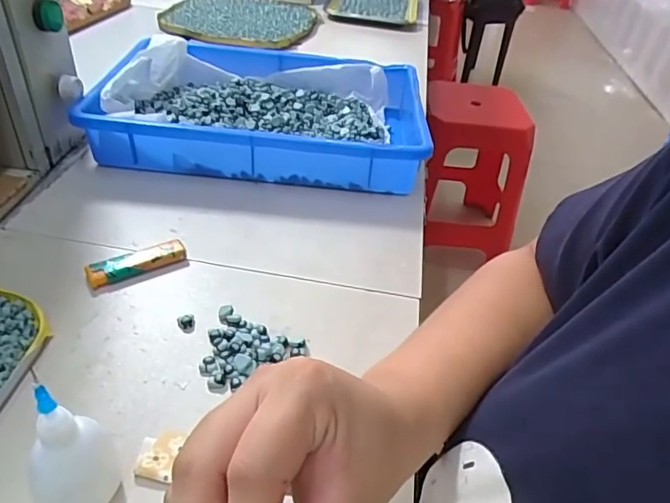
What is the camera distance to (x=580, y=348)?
22.1cm

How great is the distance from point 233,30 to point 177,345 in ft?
2.333

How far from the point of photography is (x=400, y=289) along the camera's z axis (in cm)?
44.1

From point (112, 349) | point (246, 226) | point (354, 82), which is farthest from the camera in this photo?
point (354, 82)

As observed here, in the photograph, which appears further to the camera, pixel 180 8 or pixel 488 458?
pixel 180 8

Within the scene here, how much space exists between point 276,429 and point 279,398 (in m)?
0.012

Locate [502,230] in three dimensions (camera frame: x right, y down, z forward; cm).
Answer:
(54.5, -6.8, 167.6)

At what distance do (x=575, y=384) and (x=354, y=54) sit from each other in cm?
97.3

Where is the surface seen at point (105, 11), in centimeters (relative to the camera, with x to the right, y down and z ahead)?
(-42.5, -44.7, 95.4)

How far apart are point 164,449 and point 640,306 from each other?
26.8cm

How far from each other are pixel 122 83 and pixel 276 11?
1.624 feet

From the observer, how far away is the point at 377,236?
0.500 m

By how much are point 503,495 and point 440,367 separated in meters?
0.071

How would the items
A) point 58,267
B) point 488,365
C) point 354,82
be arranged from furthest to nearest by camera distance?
1. point 354,82
2. point 58,267
3. point 488,365

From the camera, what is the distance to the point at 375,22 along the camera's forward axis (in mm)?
1034

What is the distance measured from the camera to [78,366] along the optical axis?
353 millimetres

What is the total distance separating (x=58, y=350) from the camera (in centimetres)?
36.1

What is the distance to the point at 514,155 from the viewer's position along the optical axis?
1516 millimetres

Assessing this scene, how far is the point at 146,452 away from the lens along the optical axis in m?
0.308

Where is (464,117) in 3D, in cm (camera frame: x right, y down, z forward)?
(36.2, -37.4, 143.1)

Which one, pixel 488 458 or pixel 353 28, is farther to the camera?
pixel 353 28

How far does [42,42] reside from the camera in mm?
495

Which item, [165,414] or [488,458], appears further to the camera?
[165,414]
